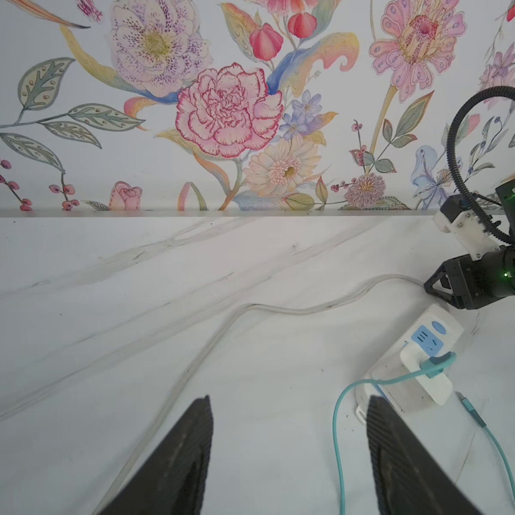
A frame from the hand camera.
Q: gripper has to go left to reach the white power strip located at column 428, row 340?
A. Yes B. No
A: B
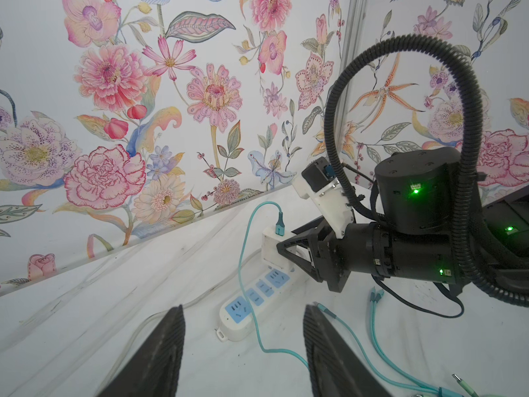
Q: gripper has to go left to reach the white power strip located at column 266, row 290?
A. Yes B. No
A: B
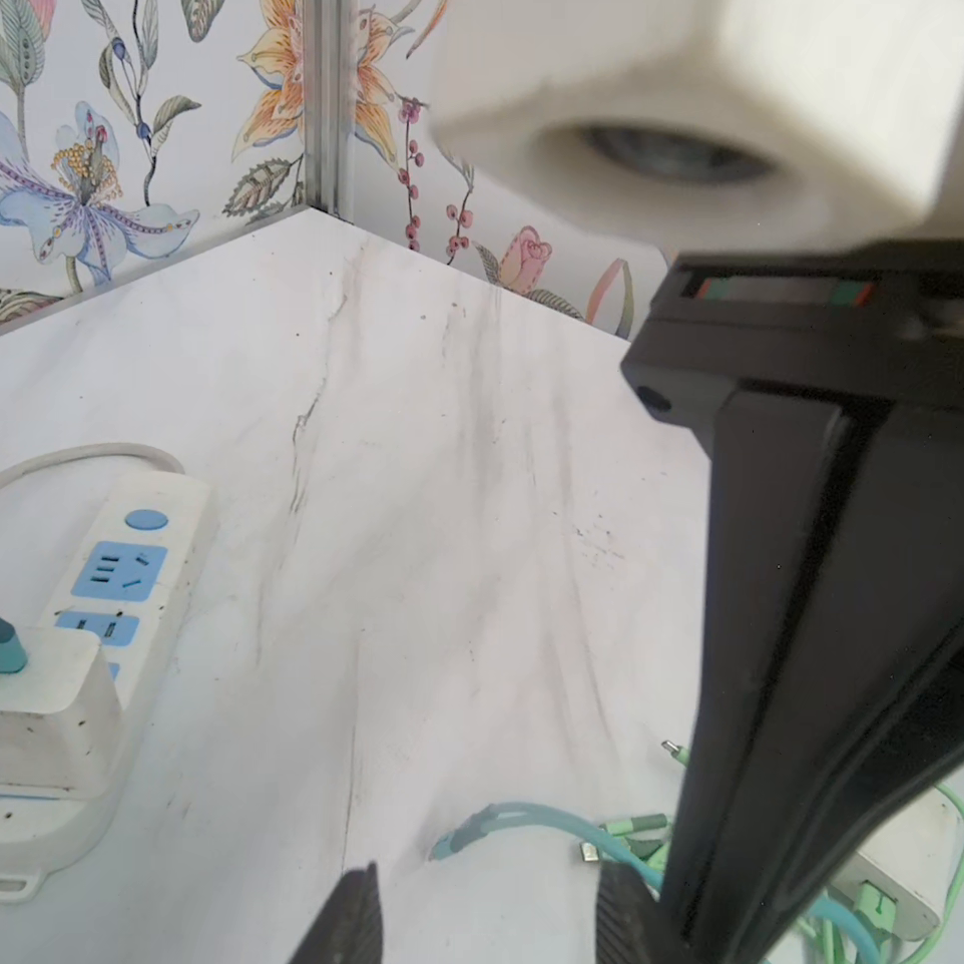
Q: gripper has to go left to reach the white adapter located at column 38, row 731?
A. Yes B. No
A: A
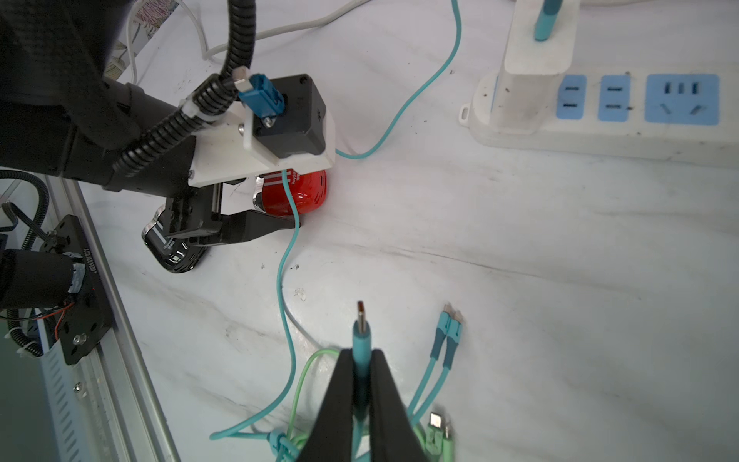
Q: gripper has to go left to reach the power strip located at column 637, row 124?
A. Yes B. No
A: B
